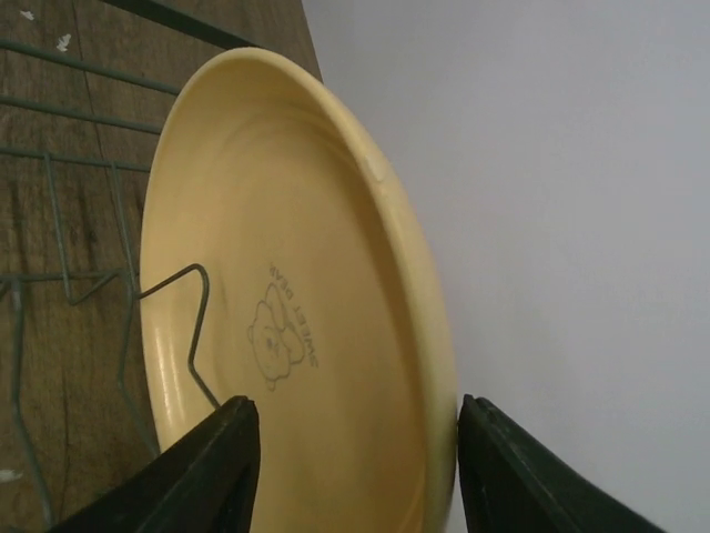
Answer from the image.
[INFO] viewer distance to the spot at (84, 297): 219 millimetres
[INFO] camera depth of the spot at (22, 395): 190 millimetres
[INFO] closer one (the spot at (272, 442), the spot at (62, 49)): the spot at (272, 442)
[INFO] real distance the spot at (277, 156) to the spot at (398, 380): 91 millimetres
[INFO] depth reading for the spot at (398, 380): 121 millimetres
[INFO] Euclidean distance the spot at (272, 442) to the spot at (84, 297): 127 millimetres
